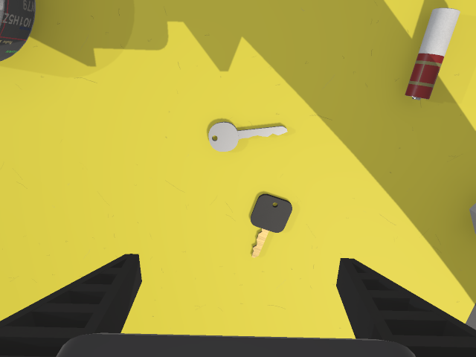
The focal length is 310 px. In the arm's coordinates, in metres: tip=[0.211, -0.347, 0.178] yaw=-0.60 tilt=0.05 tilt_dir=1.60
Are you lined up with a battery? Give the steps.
Battery: at (432, 52)
Where the gripper would land: (245, 172)
Gap right in the image ≈ 0.108 m
Gap up in the image ≈ 0.083 m
Image right, in the arm's axes = (cos(yaw), sin(yaw)) = (cos(-0.60), sin(-0.60)) = (0.825, -0.565)
Image up, in the arm's axes = (-sin(yaw), cos(yaw)) = (0.565, 0.825)
Move = gap right · image right + gap up · image up = 0.108 · (0.825, -0.565) + 0.083 · (0.565, 0.825) = (0.136, 0.007) m
Target = tip + move = (0.211, -0.347) + (0.136, 0.007) = (0.347, -0.340) m
Length of the move = √(0.136² + 0.007²) = 0.136 m
Lined up (within 0.02 m)? 0.136 ≥ 0.02, so no
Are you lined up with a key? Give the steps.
Key: at (233, 134)
Where the gripper would land: (245, 172)
Gap right in the image ≈ -0.010 m
Gap up in the image ≈ 0.028 m
Image right, in the arm's axes = (cos(yaw), sin(yaw)) = (cos(-0.60), sin(-0.60)) = (0.825, -0.565)
Image up, in the arm's axes = (-sin(yaw), cos(yaw)) = (0.565, 0.825)
Move = gap right · image right + gap up · image up = -0.010 · (0.825, -0.565) + 0.028 · (0.565, 0.825) = (0.008, 0.029) m
Target = tip + move = (0.211, -0.347) + (0.008, 0.029) = (0.219, -0.318) m
Length of the move = √(0.008² + 0.029²) = 0.030 m
Lined up (within 0.02 m)? 0.030 ≥ 0.02, so no
